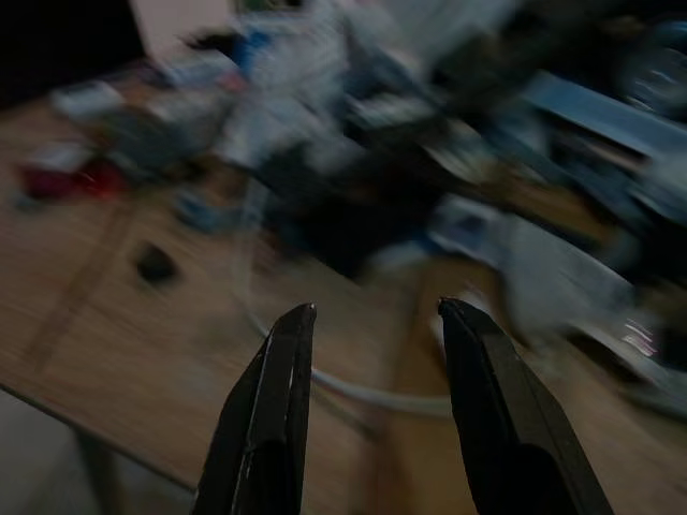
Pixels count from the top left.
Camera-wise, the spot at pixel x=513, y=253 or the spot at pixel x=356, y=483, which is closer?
the spot at pixel x=356, y=483

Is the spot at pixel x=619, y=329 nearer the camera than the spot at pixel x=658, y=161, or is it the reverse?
the spot at pixel x=619, y=329

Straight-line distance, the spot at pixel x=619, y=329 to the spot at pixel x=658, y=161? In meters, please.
0.120 m

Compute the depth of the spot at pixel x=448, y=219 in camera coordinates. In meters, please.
0.239 m

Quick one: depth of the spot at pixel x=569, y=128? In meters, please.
0.262 m

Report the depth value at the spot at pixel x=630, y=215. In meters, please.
0.237 m

